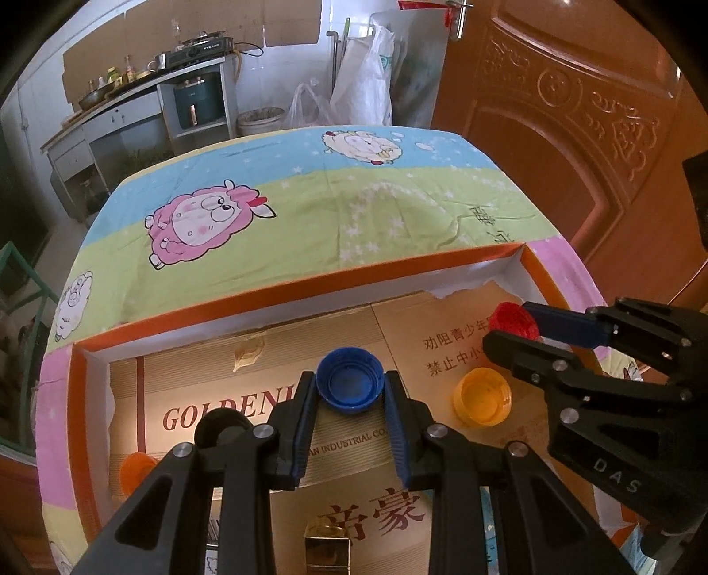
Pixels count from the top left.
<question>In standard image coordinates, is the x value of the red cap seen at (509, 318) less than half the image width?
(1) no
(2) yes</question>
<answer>1</answer>
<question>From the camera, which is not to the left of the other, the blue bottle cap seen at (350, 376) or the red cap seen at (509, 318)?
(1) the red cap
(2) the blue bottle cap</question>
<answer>1</answer>
